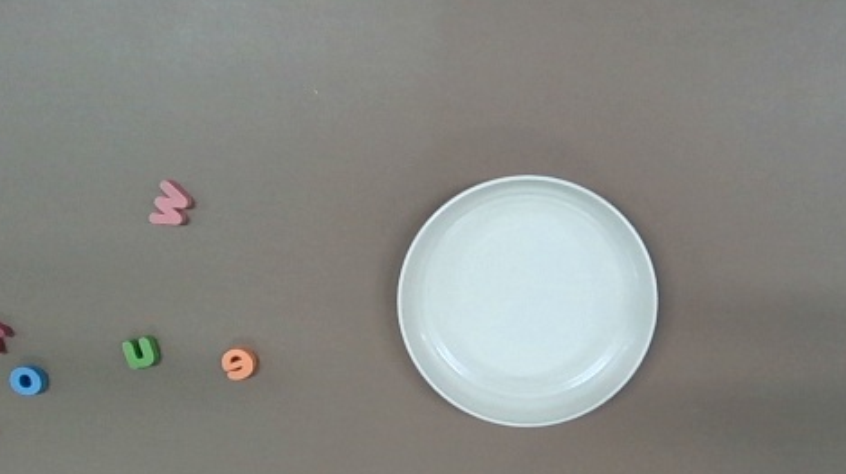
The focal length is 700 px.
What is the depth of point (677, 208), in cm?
54.1
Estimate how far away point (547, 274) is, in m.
0.550
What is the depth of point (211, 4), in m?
0.511
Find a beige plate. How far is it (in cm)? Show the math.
Location: (527, 301)
Edges: (397, 300), (657, 300)
Span in pixels = 657 - 397 = 260 px
Physical span: about 20.0 cm
Depth = focal length * physical span / span in pixels = 700 * 20.0 / 260 = 53.8 cm
